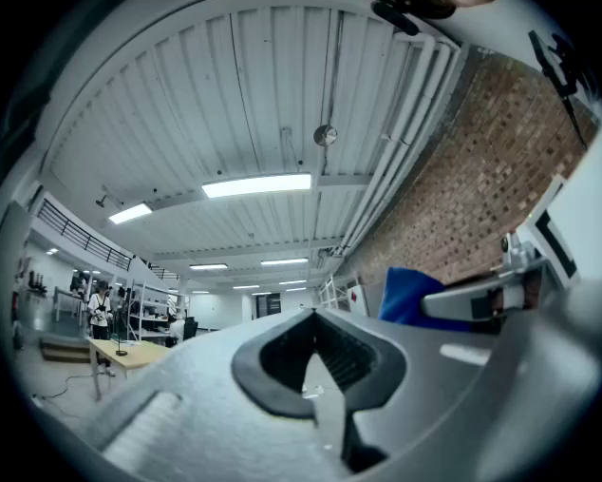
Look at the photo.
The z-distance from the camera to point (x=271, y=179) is 1296 mm.
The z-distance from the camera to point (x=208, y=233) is 2664 mm.
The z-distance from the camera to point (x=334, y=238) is 3459 mm.
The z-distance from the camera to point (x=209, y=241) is 2936 mm.
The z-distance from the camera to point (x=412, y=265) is 1443 mm.
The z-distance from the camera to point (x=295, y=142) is 1305 mm.
